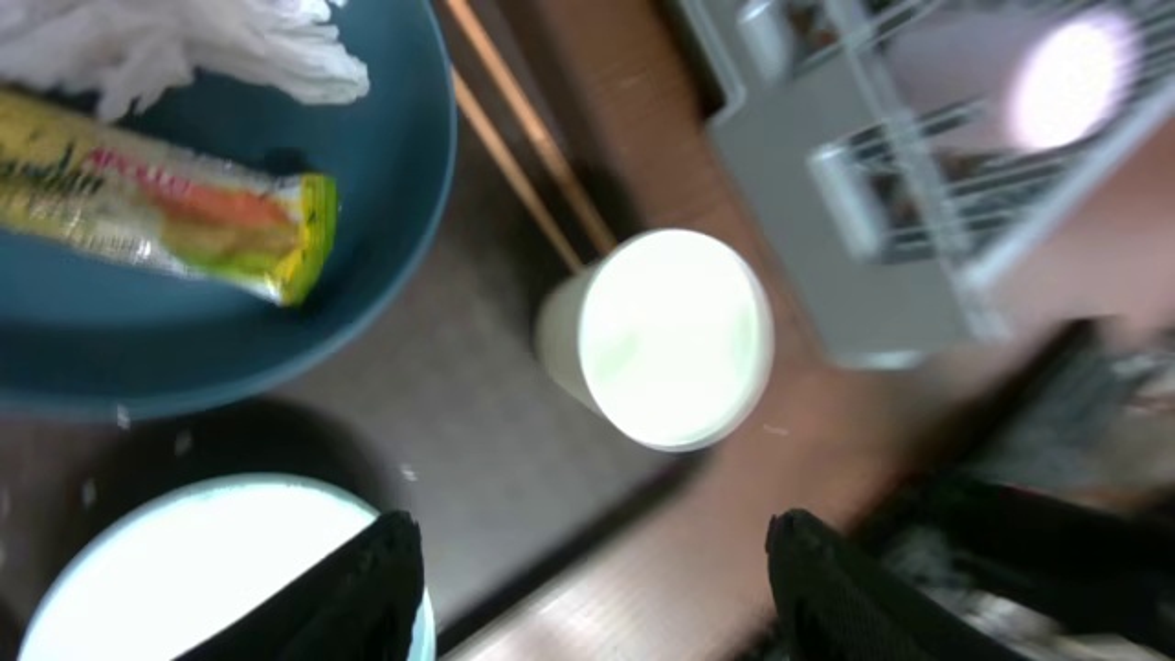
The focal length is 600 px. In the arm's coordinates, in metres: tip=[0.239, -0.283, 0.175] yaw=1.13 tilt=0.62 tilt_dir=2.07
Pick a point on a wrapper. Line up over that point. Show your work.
Wrapper: pixel (149, 204)
Spot straight below the gripper: (429, 419)
Gap right in the image ≈ -0.101 m
Gap up in the image ≈ 0.082 m
Image right, in the arm's axes = (cos(yaw), sin(yaw)) = (cos(1.13), sin(1.13)) = (0.427, 0.904)
Image up, in the arm's axes = (-sin(yaw), cos(yaw)) = (-0.904, 0.427)
Move = gap right · image right + gap up · image up = -0.101 · (0.427, 0.904) + 0.082 · (-0.904, 0.427) = (-0.117, -0.056) m
New position = tip + move = (0.239, -0.283) + (-0.117, -0.056) = (0.122, -0.339) m
Distance to move = √((-0.117)² + (-0.056)²) = 0.130 m
Lined up to begin with (within 0.02 m)? 0.130 ≥ 0.02, so no
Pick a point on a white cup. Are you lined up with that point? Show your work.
White cup: pixel (654, 336)
Spot straight below the gripper: (429, 419)
Gap right in the image ≈ 0.065 m
Gap up in the image ≈ 0.036 m
Image right, in the arm's axes = (cos(yaw), sin(yaw)) = (cos(1.13), sin(1.13)) = (0.427, 0.904)
Image up, in the arm's axes = (-sin(yaw), cos(yaw)) = (-0.904, 0.427)
Move = gap right · image right + gap up · image up = 0.065 · (0.427, 0.904) + 0.036 · (-0.904, 0.427) = (-0.005, 0.074) m
New position = tip + move = (0.239, -0.283) + (-0.005, 0.074) = (0.234, -0.209) m
Distance to move = √((-0.005)² + 0.074²) = 0.074 m
Lined up (within 0.02 m)? 0.074 ≥ 0.02, so no
